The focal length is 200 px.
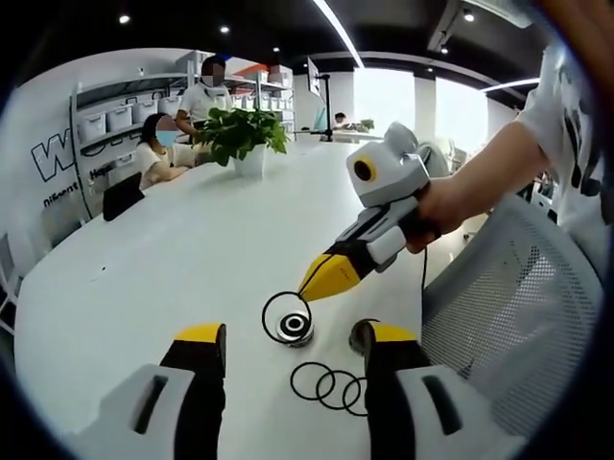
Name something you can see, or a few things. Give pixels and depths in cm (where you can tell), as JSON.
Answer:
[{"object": "metal wheel", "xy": [295, 327], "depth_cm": 20.1}, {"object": "thin black rubber ring", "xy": [286, 309]}]

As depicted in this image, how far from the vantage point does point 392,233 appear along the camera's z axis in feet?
0.501

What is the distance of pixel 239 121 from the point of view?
2.129 ft

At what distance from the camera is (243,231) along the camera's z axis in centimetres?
41.2

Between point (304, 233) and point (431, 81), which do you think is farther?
point (431, 81)

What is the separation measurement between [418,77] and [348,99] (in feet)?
6.756

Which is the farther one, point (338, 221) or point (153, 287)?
point (338, 221)

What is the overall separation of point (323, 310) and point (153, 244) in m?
0.405

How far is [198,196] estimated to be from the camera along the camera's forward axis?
24.38 inches

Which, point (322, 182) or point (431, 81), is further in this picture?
point (431, 81)

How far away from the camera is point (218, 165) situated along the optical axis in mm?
1044

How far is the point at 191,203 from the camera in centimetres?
57.3

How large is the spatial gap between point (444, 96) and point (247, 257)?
575.2 cm

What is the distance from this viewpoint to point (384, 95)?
3.938m

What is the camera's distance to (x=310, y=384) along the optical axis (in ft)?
0.525

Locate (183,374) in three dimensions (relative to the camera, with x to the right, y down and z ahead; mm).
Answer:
(-46, 54, 53)

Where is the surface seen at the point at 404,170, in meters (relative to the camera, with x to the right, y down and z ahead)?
(0.094, -0.060, 0.168)

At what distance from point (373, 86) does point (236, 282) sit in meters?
5.583
